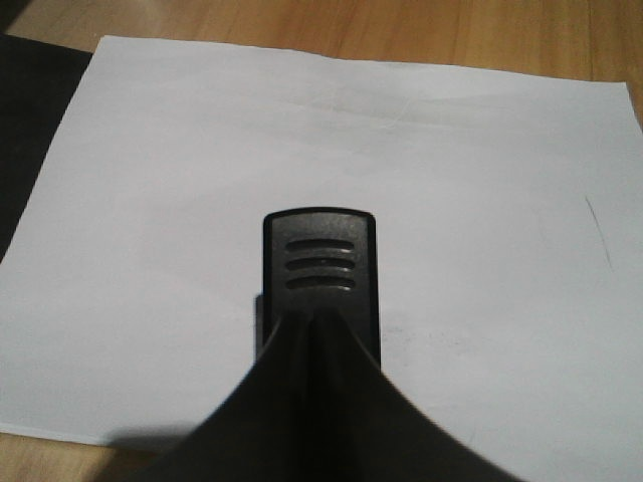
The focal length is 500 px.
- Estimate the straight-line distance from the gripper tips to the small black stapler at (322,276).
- 1.7 centimetres
